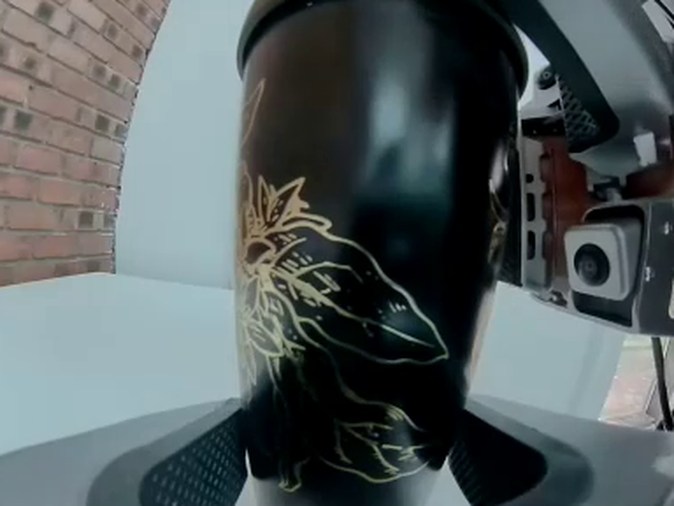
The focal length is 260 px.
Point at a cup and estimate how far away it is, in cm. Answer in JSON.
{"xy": [381, 60], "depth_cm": 5.1}
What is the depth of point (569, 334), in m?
0.492
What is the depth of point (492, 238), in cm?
6.6
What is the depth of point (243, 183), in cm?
6.9
